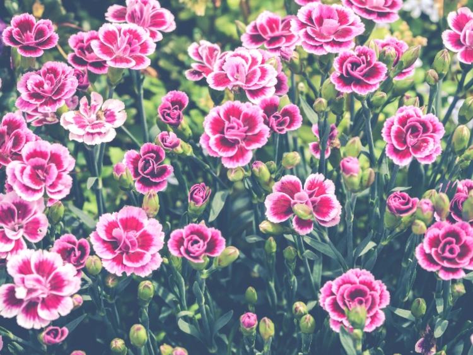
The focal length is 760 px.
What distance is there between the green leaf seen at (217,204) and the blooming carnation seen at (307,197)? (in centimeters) Approximately 7.2 centimeters
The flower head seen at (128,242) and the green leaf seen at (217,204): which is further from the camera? The green leaf
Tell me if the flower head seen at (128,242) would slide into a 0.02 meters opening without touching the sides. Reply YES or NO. NO
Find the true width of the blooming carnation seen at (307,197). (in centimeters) Approximately 3.9 centimeters
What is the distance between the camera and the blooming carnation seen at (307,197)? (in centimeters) Approximately 38.0 centimeters
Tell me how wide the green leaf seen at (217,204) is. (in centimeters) Approximately 0.7 centimeters
